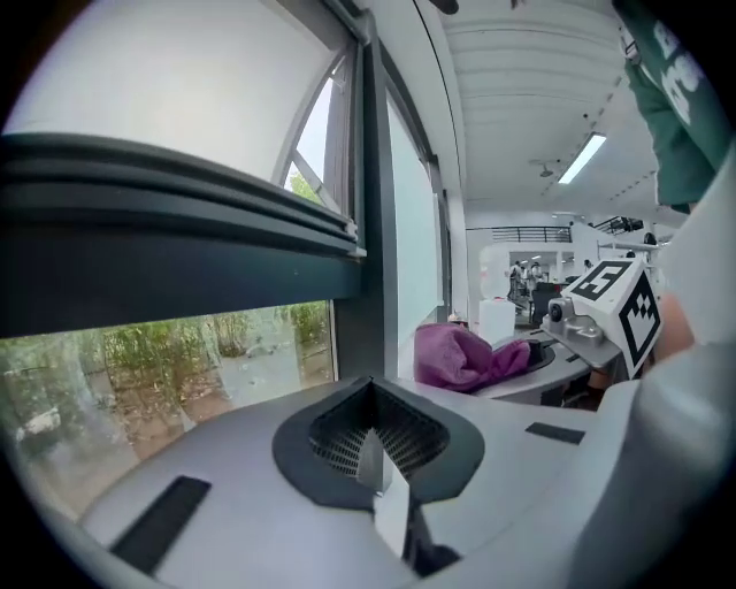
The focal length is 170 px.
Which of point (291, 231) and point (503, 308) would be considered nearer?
point (291, 231)

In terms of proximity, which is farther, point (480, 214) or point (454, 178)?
point (480, 214)

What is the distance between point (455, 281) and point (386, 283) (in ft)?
7.989

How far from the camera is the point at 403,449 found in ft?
0.231

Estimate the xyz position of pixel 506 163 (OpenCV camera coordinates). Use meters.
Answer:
(1.976, -1.865, 1.745)

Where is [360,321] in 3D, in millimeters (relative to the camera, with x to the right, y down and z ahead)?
(-16, 54, 330)

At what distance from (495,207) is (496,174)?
955mm

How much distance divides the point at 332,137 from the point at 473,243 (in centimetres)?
266.9

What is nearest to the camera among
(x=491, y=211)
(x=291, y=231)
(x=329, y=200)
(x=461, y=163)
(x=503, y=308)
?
(x=291, y=231)

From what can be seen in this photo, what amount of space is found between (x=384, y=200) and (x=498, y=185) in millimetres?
3474

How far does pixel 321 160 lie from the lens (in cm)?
28.8

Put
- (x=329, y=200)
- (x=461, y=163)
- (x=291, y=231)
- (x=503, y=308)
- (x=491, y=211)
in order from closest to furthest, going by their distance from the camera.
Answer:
(x=291, y=231)
(x=329, y=200)
(x=503, y=308)
(x=461, y=163)
(x=491, y=211)

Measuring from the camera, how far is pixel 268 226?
0.509 feet

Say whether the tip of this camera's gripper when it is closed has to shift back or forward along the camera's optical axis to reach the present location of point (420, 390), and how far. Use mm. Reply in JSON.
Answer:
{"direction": "back", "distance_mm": 26}

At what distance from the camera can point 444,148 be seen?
1.514 meters

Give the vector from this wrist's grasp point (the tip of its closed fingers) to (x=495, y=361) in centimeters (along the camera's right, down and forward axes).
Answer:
(8.9, -0.1, 0.1)

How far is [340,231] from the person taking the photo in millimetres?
249

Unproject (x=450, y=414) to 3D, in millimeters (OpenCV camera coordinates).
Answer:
(32, 48, 57)

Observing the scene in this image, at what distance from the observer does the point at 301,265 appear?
0.217m

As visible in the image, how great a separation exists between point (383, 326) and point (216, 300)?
0.254 meters

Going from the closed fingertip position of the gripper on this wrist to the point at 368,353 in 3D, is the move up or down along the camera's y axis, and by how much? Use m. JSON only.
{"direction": "down", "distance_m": 0.065}

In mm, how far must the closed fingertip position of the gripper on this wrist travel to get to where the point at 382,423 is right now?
32

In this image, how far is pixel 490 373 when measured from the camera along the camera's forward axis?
11.0 centimetres

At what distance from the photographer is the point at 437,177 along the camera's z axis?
170.1 cm

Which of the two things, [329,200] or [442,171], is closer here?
[329,200]

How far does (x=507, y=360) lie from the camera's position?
0.105 m

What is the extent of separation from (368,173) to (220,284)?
12.25 inches
